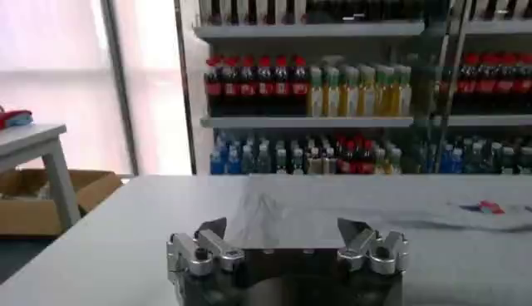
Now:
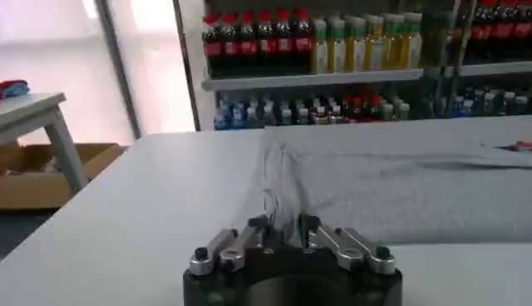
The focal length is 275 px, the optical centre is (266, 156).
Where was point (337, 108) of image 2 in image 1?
[331, 150]
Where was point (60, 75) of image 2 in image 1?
[65, 103]
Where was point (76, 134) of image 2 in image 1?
[73, 160]
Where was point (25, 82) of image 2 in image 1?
[30, 112]
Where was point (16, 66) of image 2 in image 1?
[25, 93]
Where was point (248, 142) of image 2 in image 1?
[233, 189]
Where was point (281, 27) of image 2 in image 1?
[279, 73]
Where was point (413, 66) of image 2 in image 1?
[403, 115]
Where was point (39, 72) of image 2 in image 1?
[46, 100]
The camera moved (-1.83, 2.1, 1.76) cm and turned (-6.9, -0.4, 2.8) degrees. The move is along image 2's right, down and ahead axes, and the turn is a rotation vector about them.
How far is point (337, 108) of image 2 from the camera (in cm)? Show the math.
In image 1: (331, 150)
Lens distortion: small
With the camera's turn undone = (331, 150) rotated by (6.9, 0.4, -2.8) degrees = (333, 113)
Disparity in y = 113 - 108 = 5 px, too small to triangulate
Depth by eye ≈ 118.4 cm
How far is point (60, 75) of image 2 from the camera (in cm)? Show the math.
In image 1: (65, 103)
Lens distortion: small
With the camera's turn undone = (65, 103) rotated by (6.9, 0.4, -2.8) degrees = (59, 78)
Disparity in y = 78 - 75 = 3 px, too small to triangulate
Depth by eye ≈ 175.6 cm
